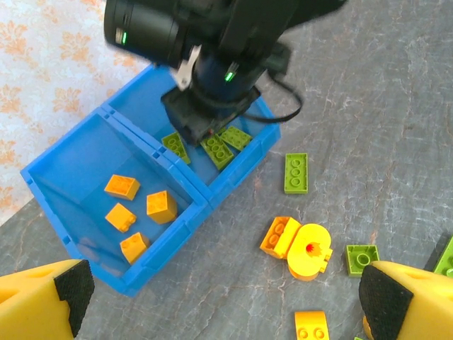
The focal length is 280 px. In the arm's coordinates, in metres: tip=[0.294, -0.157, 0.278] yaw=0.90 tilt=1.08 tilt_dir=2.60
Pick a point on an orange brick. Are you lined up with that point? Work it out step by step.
Orange brick: pixel (279, 235)
Spot straight below the gripper: (284, 337)
Error right in the image ≈ 0.008 m
Error up in the image ≈ 0.110 m
Image right, in the arm's axes = (cos(yaw), sin(yaw)) = (cos(0.90), sin(0.90)) = (0.622, 0.783)
Image up, in the arm's axes = (-sin(yaw), cos(yaw)) = (-0.783, 0.622)
Move = error right * image right + error up * image up = 0.008 * (0.622, 0.783) + 0.110 * (-0.783, 0.622) = (-0.081, 0.075) m
Target = tip + move = (0.294, -0.157) + (-0.081, 0.075) = (0.213, -0.082) m
Distance to move = sqrt((-0.081)^2 + 0.075^2) = 0.110 m
Lined up (within 0.02 m)? 0.110 >= 0.02, so no
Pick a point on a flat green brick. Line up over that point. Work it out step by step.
Flat green brick: pixel (296, 172)
Spot straight below the gripper: (284, 337)
Error right in the image ≈ 0.042 m
Error up in the image ≈ 0.207 m
Image right, in the arm's axes = (cos(yaw), sin(yaw)) = (cos(0.90), sin(0.90)) = (0.622, 0.783)
Image up, in the arm's axes = (-sin(yaw), cos(yaw)) = (-0.783, 0.622)
Move = error right * image right + error up * image up = 0.042 * (0.622, 0.783) + 0.207 * (-0.783, 0.622) = (-0.136, 0.162) m
Target = tip + move = (0.294, -0.157) + (-0.136, 0.162) = (0.158, 0.005) m
Distance to move = sqrt((-0.136)^2 + 0.162^2) = 0.212 m
Lined up before the move (within 0.02 m)? 0.212 >= 0.02, so no
